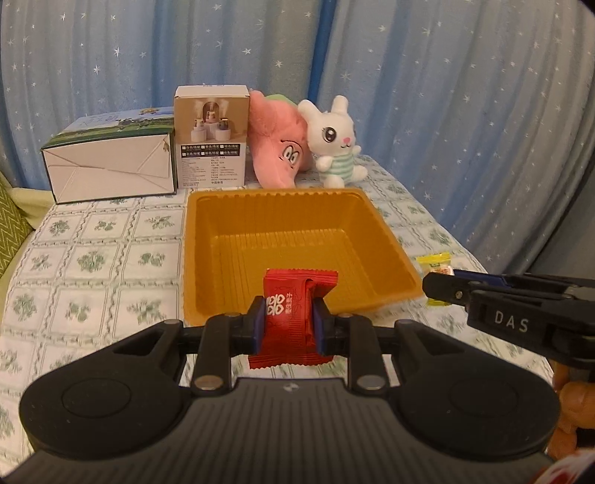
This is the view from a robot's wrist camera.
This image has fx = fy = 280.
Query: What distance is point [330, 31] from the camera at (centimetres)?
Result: It's 53.7 centimetres away.
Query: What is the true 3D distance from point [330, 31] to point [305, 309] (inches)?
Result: About 26.5 inches apart.
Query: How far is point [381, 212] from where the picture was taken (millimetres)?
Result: The camera is 528 millimetres from point [381, 212].
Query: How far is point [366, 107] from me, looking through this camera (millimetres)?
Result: I'd estimate 666 millimetres.
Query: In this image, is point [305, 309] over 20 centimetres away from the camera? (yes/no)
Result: No
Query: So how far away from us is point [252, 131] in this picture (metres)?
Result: Maybe 0.505 metres.
